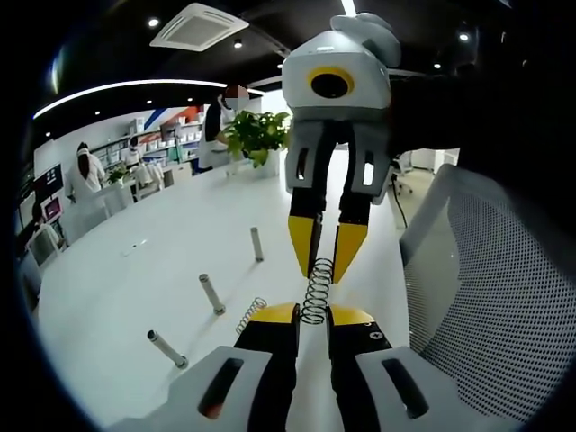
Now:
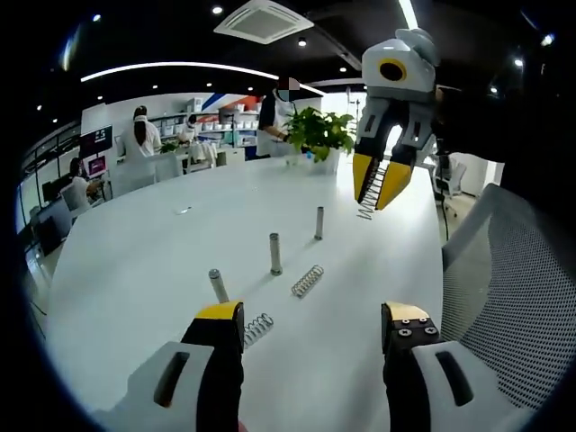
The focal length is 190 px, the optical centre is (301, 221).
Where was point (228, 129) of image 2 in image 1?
[171, 145]
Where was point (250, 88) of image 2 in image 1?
[190, 99]
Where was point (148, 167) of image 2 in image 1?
[98, 202]
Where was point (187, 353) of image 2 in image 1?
on the gripper
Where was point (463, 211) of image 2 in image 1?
[418, 188]
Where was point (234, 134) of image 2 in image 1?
[178, 149]
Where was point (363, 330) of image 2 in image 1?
[319, 361]
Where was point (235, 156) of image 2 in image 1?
[181, 172]
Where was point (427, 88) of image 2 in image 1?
moved
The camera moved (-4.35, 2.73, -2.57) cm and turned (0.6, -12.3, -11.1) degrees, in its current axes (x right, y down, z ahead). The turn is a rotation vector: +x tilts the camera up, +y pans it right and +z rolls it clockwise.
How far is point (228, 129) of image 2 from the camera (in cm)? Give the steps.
Same point in image 1: (171, 145)
Lens distortion: too large to triangulate
Estimated depth ≈ 319.9 cm
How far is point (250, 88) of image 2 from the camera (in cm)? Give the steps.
Same point in image 1: (190, 99)
Lens distortion: too large to triangulate
Estimated depth ≈ 361.6 cm
